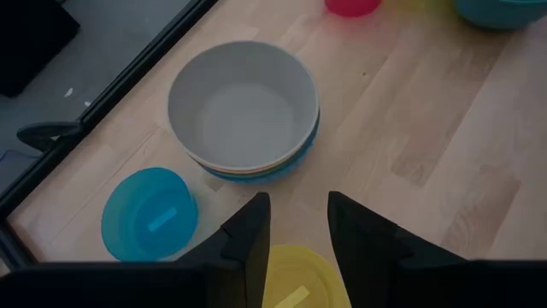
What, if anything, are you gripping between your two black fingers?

Nothing that can be seen

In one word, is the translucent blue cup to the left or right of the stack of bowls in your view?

Left

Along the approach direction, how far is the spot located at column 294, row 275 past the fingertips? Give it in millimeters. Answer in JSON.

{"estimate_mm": 158}

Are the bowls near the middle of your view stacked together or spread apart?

Stacked together

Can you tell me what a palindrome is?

A palindrome is a word or phrase that reads the same forwards and backwards.

